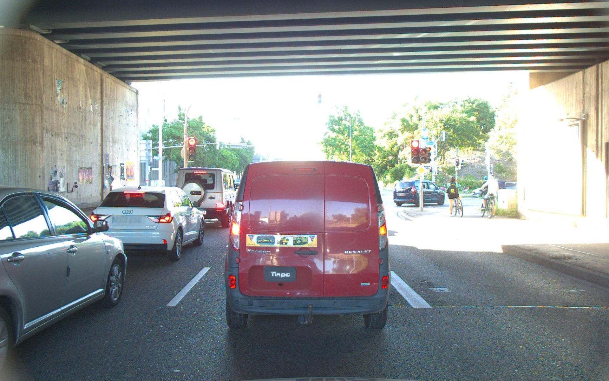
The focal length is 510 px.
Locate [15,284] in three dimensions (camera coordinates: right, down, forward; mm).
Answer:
(-2280, 716, 3967)

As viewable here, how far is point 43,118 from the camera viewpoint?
12.6 metres

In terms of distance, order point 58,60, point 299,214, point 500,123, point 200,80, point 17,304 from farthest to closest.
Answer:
point 500,123 > point 200,80 > point 58,60 > point 299,214 > point 17,304

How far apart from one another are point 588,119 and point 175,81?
14314 millimetres

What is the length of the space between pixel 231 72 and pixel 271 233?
14.1 metres

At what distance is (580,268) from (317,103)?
18.4 m

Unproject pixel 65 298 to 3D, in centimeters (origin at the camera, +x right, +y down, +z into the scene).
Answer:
(-231, 100, 486)

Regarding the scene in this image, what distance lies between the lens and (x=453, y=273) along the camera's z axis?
356 inches

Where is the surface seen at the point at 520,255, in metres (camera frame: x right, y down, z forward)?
(4.70, 1.44, 11.38)

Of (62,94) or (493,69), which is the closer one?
(62,94)

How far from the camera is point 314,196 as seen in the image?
5073 mm

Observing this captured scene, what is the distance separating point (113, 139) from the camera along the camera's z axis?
1726 centimetres

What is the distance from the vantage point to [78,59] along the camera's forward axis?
47.9 feet

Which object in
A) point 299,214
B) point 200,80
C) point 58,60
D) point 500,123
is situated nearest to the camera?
point 299,214

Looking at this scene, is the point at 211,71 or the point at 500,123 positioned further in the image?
the point at 500,123

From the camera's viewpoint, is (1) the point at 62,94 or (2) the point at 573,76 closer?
(1) the point at 62,94

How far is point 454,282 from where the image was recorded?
328 inches

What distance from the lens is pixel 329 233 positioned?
200 inches

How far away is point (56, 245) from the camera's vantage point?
4769 millimetres

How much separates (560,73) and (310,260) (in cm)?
1736

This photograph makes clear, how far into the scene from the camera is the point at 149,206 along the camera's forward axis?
9711 mm

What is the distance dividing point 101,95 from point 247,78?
5.32 meters

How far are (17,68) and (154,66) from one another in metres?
5.96
